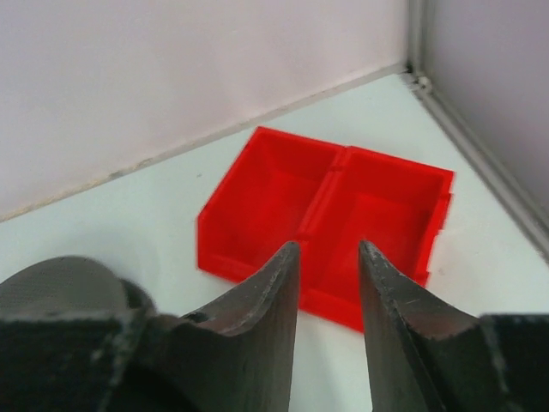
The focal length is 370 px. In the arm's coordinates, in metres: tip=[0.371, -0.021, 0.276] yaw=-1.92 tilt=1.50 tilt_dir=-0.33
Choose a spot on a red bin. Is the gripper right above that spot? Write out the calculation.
Red bin: at (323, 206)
Spot straight below the gripper: (377, 375)
Gap right in the image ≈ -0.038 m
Gap up in the image ≈ 0.145 m
Image right, in the arm's axes = (cos(yaw), sin(yaw)) = (cos(-1.92), sin(-1.92)) = (-0.342, -0.940)
Image up, in the arm's axes = (-sin(yaw), cos(yaw)) = (0.940, -0.342)
Move = gap right × image right + gap up × image up = -0.038 × (-0.342, -0.940) + 0.145 × (0.940, -0.342) = (0.149, -0.014) m
New position = tip + move = (0.371, -0.021) + (0.149, -0.014) = (0.520, -0.035) m
Length of the move = √(0.149² + (-0.014)²) = 0.150 m
Lined up (within 0.02 m)? 0.150 ≥ 0.02, so no
